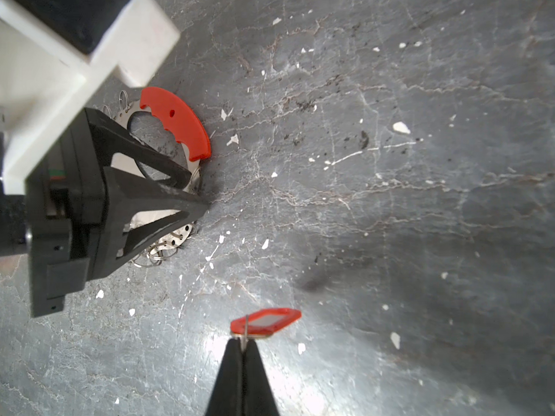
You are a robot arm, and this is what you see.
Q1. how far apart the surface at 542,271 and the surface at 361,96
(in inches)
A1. 4.5 in.

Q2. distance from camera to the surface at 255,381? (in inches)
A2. 2.8 in.

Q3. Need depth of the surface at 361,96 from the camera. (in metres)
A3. 0.161 m.

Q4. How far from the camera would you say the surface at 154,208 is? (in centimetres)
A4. 13.8 cm.

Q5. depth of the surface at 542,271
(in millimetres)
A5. 122 mm.

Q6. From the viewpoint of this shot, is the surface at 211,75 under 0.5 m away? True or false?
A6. True.

